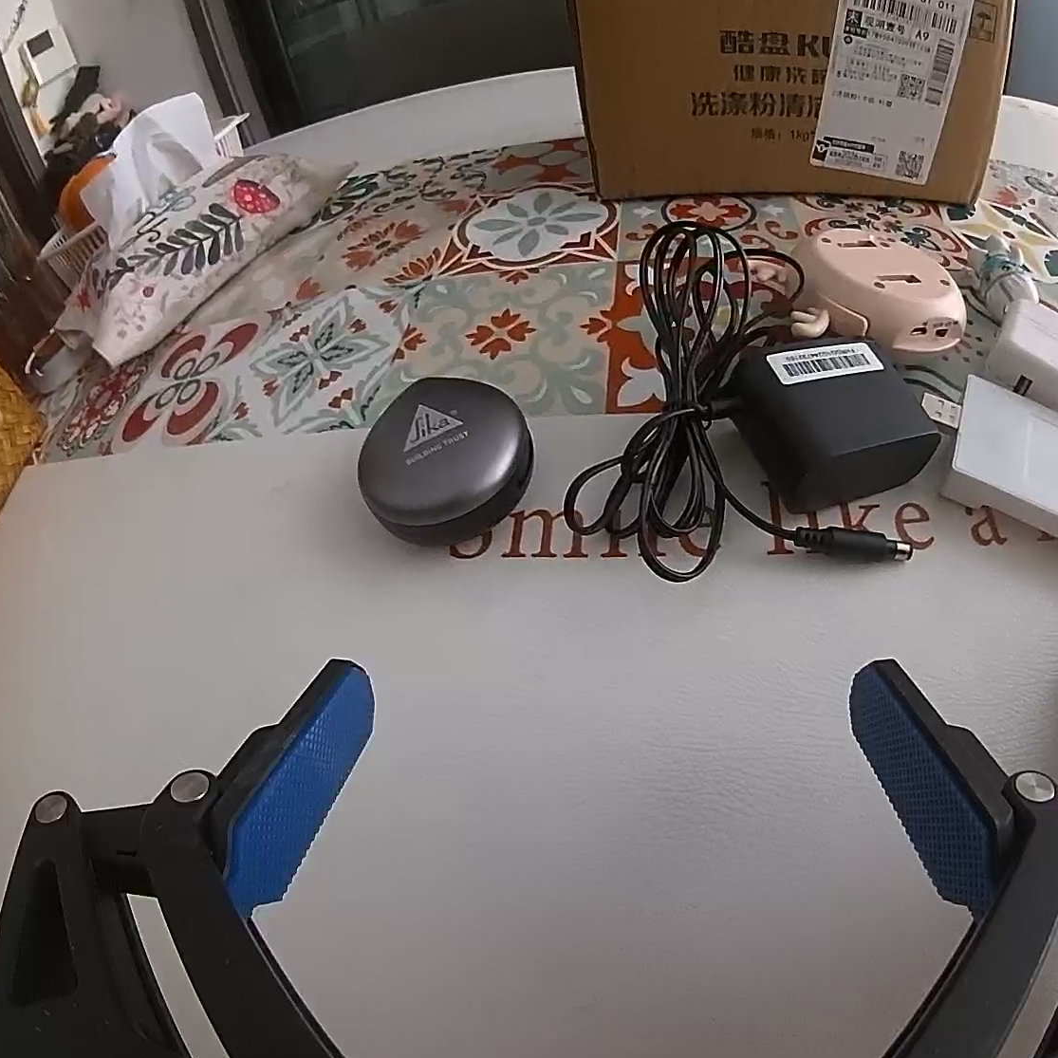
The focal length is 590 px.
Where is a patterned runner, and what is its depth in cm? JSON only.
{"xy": [429, 310], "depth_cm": 25.1}
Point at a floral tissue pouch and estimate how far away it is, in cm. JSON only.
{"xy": [182, 253], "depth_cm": 26.7}
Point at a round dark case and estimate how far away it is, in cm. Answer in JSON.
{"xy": [445, 460], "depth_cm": 15.9}
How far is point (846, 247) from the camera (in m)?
0.189
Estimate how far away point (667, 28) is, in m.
0.204
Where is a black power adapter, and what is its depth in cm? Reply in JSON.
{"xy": [837, 434], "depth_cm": 14.6}
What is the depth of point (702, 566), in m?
0.154
